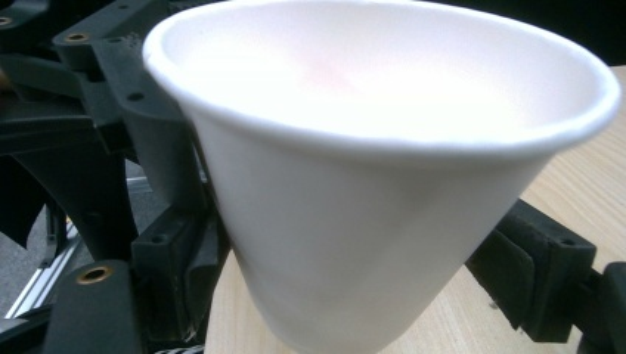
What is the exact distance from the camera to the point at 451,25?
0.078m

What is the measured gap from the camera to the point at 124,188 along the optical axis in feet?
1.149

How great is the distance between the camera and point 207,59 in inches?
2.71

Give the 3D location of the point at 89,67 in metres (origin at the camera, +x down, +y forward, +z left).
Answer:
(-0.026, 0.074, 0.052)

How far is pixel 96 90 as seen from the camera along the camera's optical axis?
71 millimetres

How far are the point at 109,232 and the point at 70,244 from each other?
0.897 m

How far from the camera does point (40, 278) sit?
951mm

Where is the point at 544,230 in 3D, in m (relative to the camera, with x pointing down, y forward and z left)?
(0.012, 0.069, -0.050)

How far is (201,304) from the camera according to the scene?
0.231ft

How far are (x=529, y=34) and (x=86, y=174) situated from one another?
37.0cm

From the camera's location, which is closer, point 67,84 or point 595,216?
point 67,84

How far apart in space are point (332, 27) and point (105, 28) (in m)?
0.057

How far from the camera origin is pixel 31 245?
3.464 feet

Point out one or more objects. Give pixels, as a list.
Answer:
- cup (369, 183)

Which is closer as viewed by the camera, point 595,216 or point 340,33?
point 340,33

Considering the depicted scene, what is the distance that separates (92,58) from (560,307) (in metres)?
0.117

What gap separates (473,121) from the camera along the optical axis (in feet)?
0.256

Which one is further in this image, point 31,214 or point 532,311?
point 31,214
